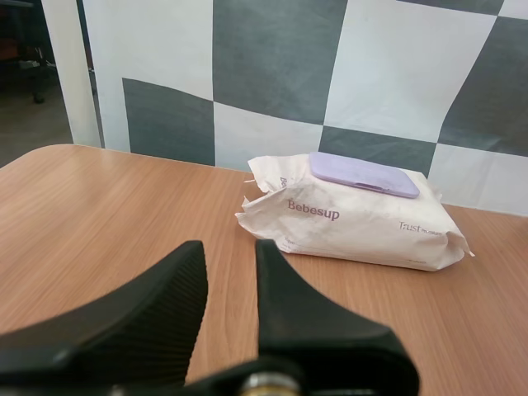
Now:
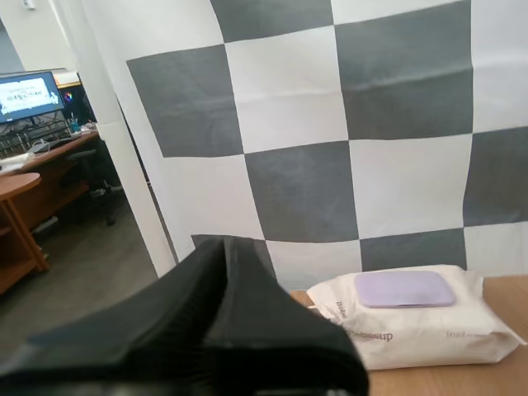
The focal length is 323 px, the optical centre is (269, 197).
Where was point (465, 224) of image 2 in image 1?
[439, 140]
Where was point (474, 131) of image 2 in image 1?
[500, 14]
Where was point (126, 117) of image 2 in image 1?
out of view
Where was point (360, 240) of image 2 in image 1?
[324, 127]
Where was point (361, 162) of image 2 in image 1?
[357, 24]
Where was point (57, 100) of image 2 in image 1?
out of view
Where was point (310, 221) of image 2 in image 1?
[274, 87]
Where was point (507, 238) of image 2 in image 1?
[474, 167]
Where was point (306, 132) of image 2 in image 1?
out of view
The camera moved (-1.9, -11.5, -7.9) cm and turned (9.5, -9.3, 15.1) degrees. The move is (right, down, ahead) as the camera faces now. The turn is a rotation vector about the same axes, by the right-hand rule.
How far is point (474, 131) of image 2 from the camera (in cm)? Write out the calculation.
Same point in image 1: (500, 14)
Lens distortion: small
Corrected for the turn = (500, 14) rotated by (-9.5, 9.3, -15.1) degrees = (508, 2)
Shift in y = 2 - 131 = -129 px
Pixels from centre = 2 - 197 = -195 px
Depth = (focal length · move down - pixels from centre · move ahead) / shift = (323 · (-11.5) - (-195) · (-7.9)) / (-129) = (-3714.5 - 1540.5) / (-129) = -5255 / (-129) = 40.7 cm
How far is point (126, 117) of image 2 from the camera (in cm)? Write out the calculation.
Same point in image 1: out of view, so can't triangulate
Estimated depth ≈ 46.0 cm
